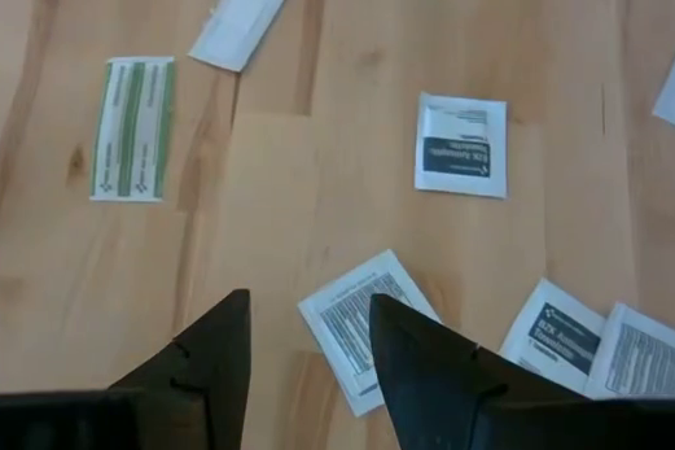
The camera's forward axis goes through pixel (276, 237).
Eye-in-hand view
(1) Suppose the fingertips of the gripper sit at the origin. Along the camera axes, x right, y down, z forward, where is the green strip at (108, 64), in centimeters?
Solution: (-11.1, -12.2, 13.8)
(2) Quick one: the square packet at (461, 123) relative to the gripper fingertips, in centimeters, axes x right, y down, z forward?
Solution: (9.3, -8.2, 12.5)
